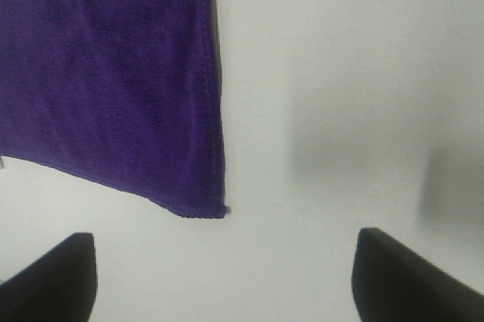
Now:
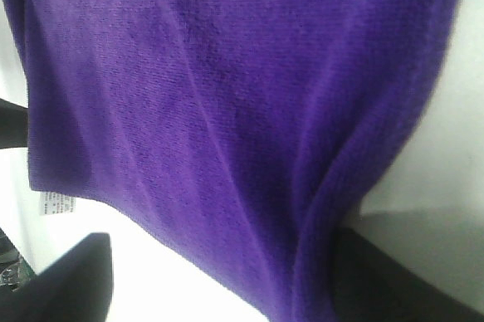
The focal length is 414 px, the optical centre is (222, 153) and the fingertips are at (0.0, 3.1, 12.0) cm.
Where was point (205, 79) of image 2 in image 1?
[98, 32]
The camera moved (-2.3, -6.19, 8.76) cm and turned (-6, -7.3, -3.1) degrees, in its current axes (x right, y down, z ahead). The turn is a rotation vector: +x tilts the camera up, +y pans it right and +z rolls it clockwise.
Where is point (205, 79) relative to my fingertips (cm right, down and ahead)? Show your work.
In image 1: (98, 32)
Lens distortion: small
Without the rotation = (98, 32) rotated by (6, 7.3, 3.1) degrees = (158, -18)
Disparity in y = -18 - 79 = -97 px
Pixels from centre = -18 - 153 = -171 px
Depth = (focal length * move down - pixels from centre * move ahead) / disparity = (414 * (-6.19) - (-171) * 8.76) / (-97) = (-2562.66 - (-1497.96)) / (-97) = -1064.7 / (-97) = 11.0 cm
Right of the camera = (x - centre x) * depth / focal length = (205 - 222) * 11.0 / 414 = -0.5 cm
Down from the camera = (y - centre y) * depth / focal length = (79 - 153) * 11.0 / 414 = -2.0 cm
From the fingertips = (right, down, depth) - fingertips = (-0.5, -2.0, 11.0) - (0.0, 3.1, 12.0) = (-0.5, -5.1, -1.0) cm
Between the fingers? no
